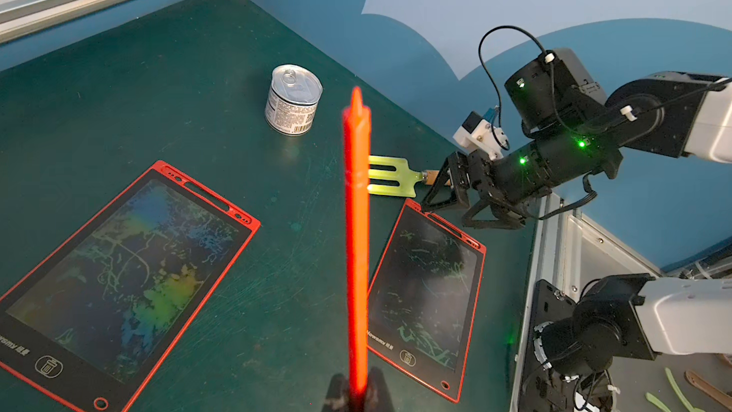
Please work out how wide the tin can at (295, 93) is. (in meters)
0.068 meters.
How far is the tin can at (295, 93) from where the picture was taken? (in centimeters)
45.9 centimeters.
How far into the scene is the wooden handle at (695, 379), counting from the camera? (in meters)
0.520 meters.
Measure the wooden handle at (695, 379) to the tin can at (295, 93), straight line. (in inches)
28.8 inches.
